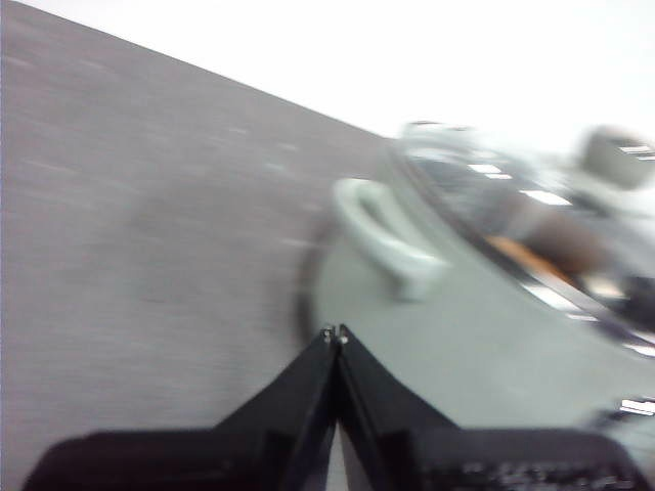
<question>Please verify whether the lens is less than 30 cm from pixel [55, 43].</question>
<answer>Nope.</answer>
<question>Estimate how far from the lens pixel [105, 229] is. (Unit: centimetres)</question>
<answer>Maybe 33.2 cm.</answer>
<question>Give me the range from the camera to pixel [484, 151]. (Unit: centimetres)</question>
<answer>Pixel [484, 151] sits about 35.8 cm away.</answer>
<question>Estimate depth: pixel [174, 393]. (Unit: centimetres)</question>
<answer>25.0 cm or so.</answer>
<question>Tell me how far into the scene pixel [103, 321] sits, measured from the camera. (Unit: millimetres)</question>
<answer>Approximately 269 mm.</answer>
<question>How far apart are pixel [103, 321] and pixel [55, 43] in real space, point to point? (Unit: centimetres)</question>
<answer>Close to 46.4 cm.</answer>
